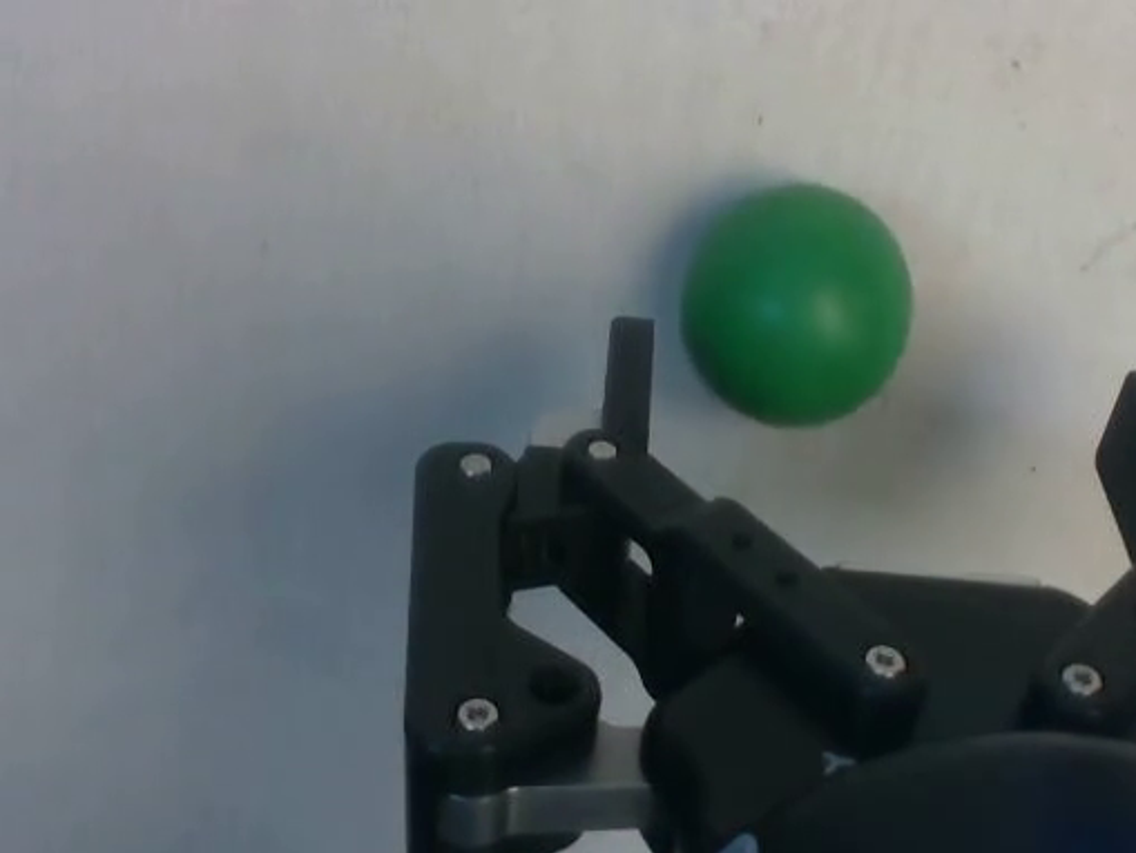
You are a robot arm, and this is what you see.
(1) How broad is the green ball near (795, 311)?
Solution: I'd say 41 millimeters.
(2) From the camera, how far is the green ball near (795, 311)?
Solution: About 232 millimeters.
